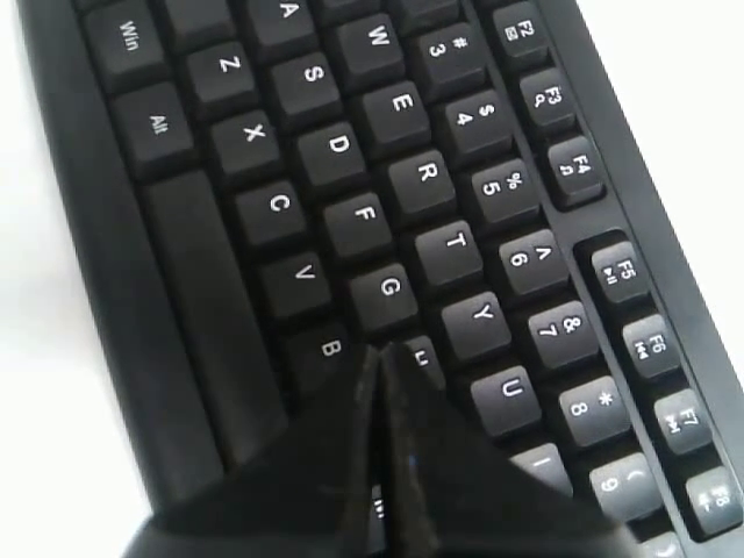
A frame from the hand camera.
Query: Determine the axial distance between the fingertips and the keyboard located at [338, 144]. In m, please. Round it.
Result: 0.04 m
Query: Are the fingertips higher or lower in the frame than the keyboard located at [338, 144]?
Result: Lower
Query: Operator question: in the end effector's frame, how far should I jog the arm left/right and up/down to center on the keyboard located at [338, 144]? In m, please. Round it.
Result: Left by 0.01 m and up by 0.05 m
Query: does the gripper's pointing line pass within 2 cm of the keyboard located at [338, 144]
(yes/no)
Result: No
